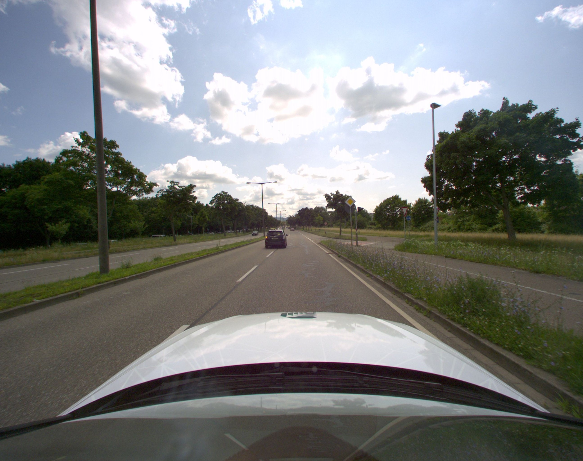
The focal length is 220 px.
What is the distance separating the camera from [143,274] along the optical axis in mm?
7447

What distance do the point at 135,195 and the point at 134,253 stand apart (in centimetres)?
750

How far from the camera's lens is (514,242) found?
16575 millimetres

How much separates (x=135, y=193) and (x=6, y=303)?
2454 centimetres

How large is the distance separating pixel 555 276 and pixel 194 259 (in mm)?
12829

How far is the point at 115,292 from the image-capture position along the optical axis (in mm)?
5694

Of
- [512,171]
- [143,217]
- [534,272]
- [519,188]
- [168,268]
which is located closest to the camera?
[534,272]

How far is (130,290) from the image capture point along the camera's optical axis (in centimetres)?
580

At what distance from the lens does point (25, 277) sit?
8830 mm

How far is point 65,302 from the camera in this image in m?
4.85

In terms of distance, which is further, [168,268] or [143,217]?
[143,217]

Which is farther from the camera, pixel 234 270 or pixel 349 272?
pixel 234 270

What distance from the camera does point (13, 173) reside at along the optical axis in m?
35.3

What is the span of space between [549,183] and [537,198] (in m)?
3.27

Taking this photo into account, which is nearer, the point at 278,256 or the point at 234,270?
the point at 234,270

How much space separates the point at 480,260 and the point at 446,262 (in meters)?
1.03

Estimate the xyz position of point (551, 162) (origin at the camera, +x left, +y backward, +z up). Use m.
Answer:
(-20.08, -17.11, 5.14)

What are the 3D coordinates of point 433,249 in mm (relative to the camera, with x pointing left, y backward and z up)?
(-6879, -10857, -1016)

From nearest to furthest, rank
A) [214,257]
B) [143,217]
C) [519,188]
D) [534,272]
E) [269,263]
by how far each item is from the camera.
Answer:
[534,272]
[269,263]
[214,257]
[519,188]
[143,217]

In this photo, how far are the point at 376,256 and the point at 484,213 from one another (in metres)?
55.2

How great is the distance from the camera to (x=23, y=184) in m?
35.4

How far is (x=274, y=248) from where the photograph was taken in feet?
61.8

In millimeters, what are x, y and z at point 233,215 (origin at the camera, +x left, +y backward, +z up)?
(17128, -59756, 3782)
